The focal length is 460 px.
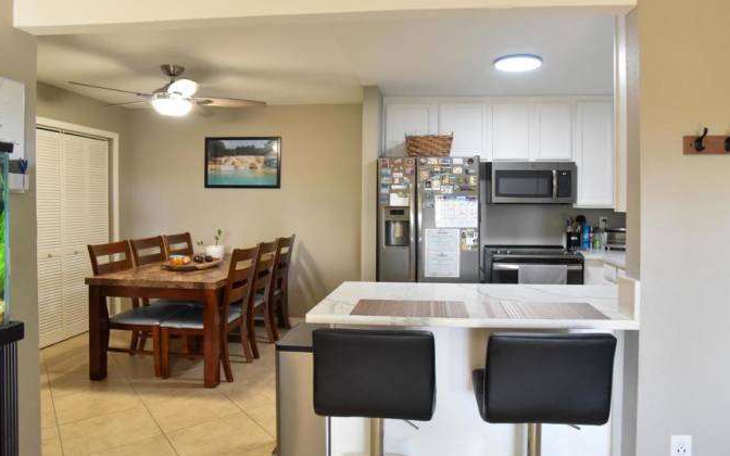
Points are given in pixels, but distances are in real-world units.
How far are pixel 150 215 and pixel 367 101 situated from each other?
275 cm

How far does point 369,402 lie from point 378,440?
337 mm

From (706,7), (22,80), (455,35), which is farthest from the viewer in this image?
(455,35)

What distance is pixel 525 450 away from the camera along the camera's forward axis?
6.72 feet

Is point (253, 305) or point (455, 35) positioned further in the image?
point (253, 305)

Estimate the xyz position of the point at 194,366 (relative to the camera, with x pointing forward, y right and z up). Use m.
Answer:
(3.70, -1.35, -1.10)

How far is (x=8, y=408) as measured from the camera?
4.49 ft

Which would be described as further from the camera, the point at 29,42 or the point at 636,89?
the point at 29,42

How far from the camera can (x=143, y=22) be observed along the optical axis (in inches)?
77.1

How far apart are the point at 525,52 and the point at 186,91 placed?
243 centimetres

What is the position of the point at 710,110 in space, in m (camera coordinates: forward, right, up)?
(1.72, 1.29, 0.44)

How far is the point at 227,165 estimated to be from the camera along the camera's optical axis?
16.1ft

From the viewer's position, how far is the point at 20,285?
2.05 meters

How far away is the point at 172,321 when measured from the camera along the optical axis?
334 centimetres

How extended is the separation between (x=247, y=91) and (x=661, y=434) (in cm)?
395

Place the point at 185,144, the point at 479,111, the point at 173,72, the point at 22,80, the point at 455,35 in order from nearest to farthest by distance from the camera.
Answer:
the point at 22,80, the point at 455,35, the point at 173,72, the point at 479,111, the point at 185,144

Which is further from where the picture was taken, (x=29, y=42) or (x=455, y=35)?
(x=455, y=35)

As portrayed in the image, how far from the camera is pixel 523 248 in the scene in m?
4.33

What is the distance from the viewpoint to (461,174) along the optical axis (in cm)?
372

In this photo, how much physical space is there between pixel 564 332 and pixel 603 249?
9.03ft

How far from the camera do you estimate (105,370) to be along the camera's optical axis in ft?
11.4

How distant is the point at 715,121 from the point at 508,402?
130 centimetres

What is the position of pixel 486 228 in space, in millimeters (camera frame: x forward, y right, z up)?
(4512, 1182, -3)
